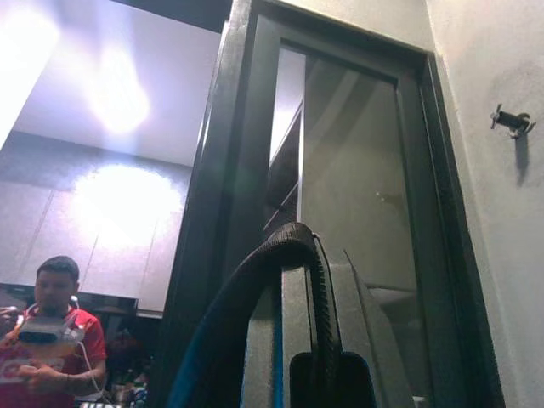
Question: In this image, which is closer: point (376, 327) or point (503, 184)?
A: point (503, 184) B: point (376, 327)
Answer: B

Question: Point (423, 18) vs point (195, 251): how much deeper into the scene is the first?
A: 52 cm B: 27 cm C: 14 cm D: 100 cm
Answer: A

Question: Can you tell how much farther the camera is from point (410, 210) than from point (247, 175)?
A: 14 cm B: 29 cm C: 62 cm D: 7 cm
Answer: A

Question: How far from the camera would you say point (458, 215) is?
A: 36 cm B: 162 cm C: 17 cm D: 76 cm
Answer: D

